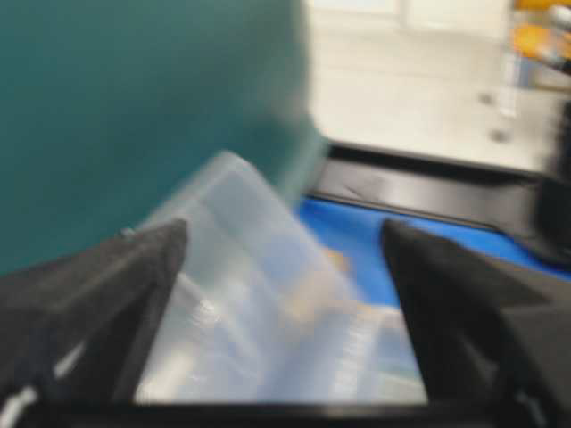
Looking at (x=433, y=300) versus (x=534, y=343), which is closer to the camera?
(x=534, y=343)

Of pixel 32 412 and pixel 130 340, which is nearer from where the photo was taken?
pixel 32 412

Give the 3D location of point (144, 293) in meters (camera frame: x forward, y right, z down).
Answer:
(0.141, -0.032, 0.021)

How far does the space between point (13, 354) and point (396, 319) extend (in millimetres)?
436

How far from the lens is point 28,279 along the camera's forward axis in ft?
0.350

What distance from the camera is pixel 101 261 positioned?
11.9cm

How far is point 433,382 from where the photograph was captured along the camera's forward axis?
0.125 m

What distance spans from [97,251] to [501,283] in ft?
0.276

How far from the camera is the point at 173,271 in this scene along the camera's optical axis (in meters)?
0.156

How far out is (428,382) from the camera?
126 millimetres

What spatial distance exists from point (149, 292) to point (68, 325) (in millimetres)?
47

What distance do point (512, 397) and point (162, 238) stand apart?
0.090m

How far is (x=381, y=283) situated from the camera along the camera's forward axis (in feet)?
2.046

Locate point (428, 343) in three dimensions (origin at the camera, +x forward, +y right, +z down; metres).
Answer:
(0.131, 0.035, 0.031)

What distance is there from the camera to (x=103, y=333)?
0.135 m

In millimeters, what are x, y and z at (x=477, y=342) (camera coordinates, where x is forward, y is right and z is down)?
(98, 35, 23)

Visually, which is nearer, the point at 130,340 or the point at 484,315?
the point at 484,315

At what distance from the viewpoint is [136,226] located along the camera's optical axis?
0.451 m

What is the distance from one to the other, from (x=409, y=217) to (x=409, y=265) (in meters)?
0.609

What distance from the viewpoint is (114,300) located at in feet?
0.380
